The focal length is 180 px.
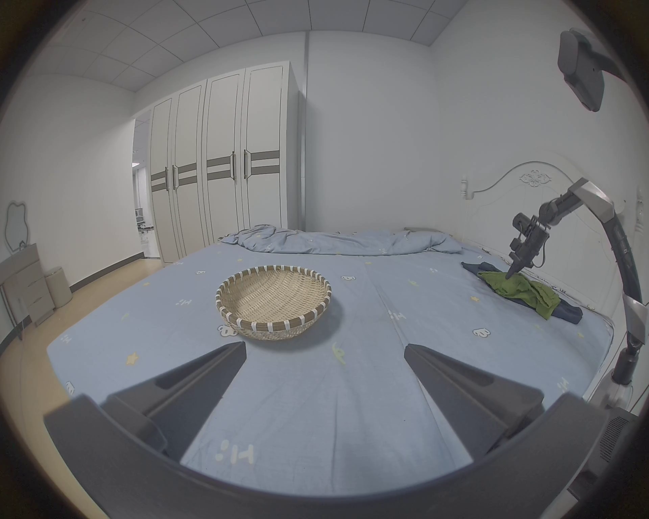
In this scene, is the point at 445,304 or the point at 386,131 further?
the point at 386,131

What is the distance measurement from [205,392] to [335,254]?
0.850m

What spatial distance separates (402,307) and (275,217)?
122.9 centimetres

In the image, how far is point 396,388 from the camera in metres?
0.232

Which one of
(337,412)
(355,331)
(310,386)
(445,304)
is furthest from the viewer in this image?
(445,304)

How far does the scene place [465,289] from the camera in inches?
20.94

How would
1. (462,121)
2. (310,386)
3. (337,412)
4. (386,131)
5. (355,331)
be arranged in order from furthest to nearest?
(386,131) → (462,121) → (355,331) → (310,386) → (337,412)

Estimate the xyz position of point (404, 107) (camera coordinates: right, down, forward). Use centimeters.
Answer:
(86.3, -164.5, 142.5)

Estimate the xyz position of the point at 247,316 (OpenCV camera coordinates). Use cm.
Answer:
(-19.1, 14.1, 39.5)

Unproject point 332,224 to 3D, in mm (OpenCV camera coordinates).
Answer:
(78, -382, 1908)

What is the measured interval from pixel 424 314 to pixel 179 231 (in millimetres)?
2056

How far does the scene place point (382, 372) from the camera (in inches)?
10.42

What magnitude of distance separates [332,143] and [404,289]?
67.18 inches

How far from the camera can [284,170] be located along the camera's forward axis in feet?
4.169

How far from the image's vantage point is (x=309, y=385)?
9.61 inches

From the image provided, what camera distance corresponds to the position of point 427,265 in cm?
75.9

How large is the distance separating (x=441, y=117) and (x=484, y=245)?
149.4 cm

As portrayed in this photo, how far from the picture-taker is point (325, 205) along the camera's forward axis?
184.6cm

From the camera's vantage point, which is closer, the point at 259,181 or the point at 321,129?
the point at 259,181

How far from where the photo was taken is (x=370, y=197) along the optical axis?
179.8cm

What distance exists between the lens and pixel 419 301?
0.478 m

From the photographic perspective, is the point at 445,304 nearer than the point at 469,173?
Yes

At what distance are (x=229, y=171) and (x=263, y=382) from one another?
5.115 feet
